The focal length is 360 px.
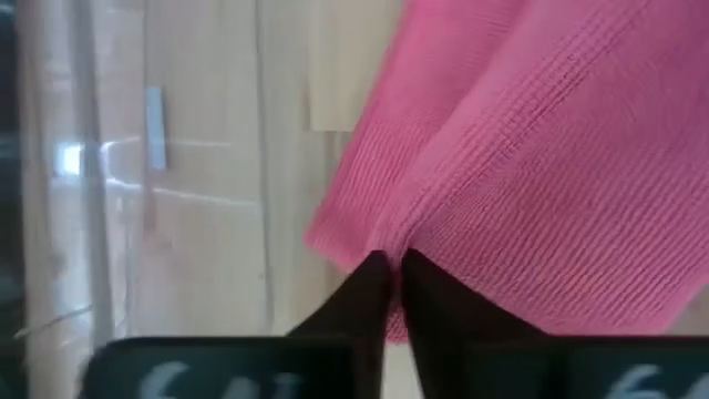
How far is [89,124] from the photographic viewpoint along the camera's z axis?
19.1 cm

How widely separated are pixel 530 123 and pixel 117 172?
0.20m

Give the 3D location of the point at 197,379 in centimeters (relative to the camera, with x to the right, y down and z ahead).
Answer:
(-1.6, 1.8, 3.6)

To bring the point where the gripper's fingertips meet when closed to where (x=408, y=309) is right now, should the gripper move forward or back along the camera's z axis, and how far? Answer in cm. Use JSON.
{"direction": "back", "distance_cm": 2.0}

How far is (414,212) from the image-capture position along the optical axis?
0.11 m

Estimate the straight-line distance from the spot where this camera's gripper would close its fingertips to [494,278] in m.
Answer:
0.03

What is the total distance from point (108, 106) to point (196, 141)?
0.06 meters

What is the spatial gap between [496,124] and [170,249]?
16.3cm

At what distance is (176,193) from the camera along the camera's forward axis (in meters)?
0.18

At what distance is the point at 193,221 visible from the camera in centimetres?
17.5

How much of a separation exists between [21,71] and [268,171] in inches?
6.64

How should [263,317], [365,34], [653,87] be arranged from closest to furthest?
[653,87]
[365,34]
[263,317]

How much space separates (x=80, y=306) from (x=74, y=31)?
152 mm

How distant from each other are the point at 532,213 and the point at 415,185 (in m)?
0.04

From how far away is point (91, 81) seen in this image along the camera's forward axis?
0.19 m

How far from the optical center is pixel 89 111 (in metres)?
0.19

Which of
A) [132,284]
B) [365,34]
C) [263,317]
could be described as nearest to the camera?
[365,34]

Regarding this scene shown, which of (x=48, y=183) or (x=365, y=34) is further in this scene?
(x=48, y=183)

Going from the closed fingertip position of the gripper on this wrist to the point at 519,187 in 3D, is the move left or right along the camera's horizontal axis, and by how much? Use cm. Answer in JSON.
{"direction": "right", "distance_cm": 4.1}

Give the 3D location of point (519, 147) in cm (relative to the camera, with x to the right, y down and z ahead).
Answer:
(5.0, -1.7, 11.0)

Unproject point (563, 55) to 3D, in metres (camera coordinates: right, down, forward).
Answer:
(0.061, -0.044, 0.106)

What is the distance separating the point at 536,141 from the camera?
0.360 ft

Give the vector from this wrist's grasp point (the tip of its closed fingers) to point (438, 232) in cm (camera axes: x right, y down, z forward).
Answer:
(1.5, -1.0, 0.4)

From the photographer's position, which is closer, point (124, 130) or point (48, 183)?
point (124, 130)

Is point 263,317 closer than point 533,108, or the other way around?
point 533,108

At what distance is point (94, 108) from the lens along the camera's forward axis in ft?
0.62

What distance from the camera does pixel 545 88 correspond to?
10.7cm
